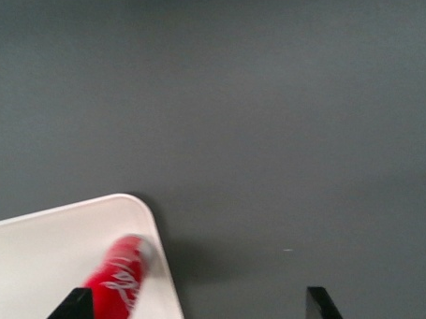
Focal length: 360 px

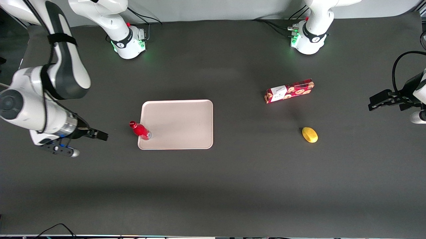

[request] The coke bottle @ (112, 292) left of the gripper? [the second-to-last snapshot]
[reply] yes
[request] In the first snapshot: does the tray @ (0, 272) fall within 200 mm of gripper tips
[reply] no
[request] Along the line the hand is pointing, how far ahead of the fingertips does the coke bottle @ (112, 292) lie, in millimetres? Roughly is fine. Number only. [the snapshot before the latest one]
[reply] 128
